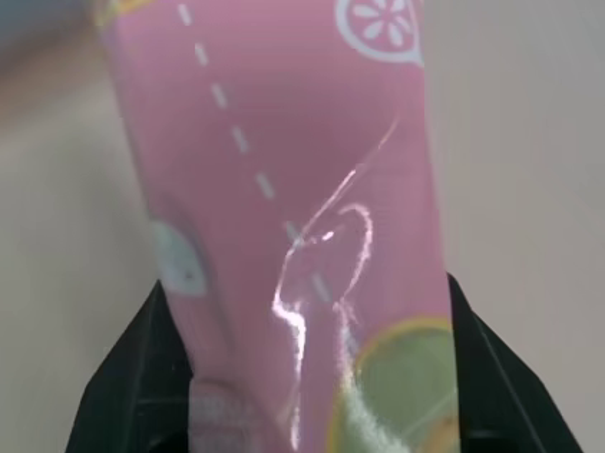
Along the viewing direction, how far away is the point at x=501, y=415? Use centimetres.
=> 6.4
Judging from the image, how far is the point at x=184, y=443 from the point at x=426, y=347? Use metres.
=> 0.028
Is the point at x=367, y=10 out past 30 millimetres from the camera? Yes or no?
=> yes
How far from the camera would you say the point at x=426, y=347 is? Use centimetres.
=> 6.2
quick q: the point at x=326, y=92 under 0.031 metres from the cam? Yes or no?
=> no
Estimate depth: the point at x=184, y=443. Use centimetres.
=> 5.7
